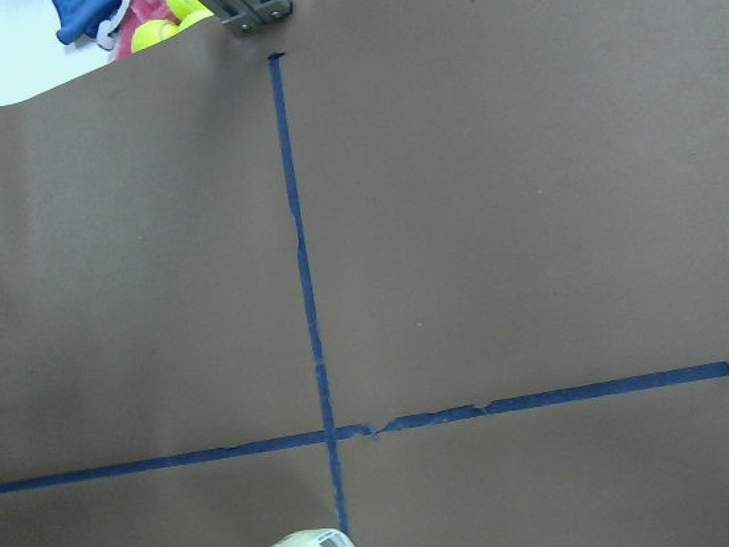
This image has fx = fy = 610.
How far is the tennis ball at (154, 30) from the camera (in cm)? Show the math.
Actual size ≈ 4.9 cm
Opposite edges: (131, 40), (172, 24)
Size in the image = √((172 - 131)² + (40 - 24)²) = 44 px
Depth = focal length · actual size / size in the image = 610 · 4.9 / 44 = 67.9 cm
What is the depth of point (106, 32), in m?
0.754
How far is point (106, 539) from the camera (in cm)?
57.7
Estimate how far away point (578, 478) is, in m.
0.441
